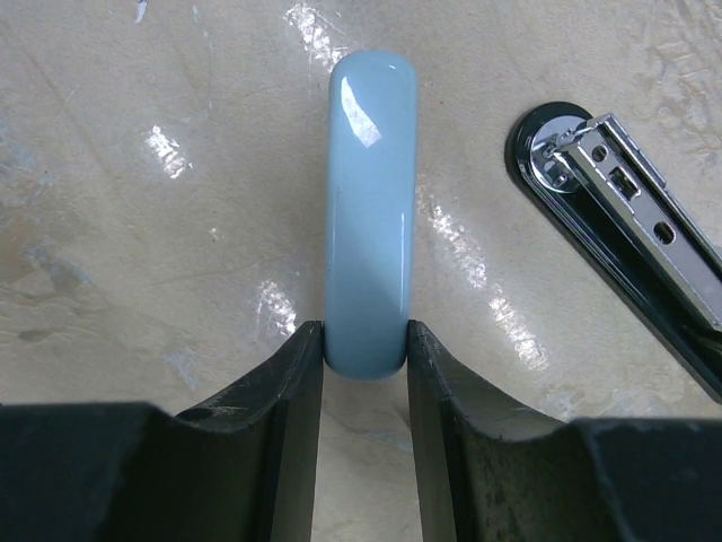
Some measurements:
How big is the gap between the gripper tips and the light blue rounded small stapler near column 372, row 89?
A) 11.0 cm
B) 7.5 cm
B
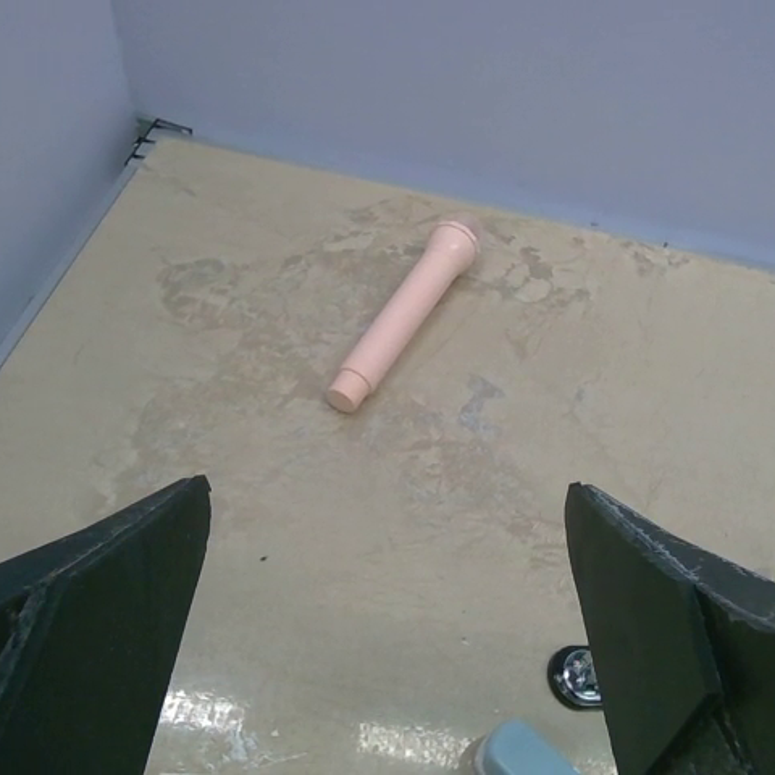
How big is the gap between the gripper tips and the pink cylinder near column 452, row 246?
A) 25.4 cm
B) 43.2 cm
B
